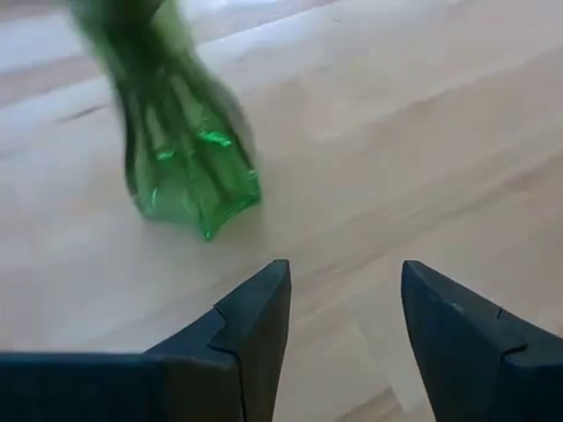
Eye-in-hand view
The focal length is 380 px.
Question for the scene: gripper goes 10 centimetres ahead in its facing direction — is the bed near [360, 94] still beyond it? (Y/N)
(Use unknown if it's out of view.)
unknown
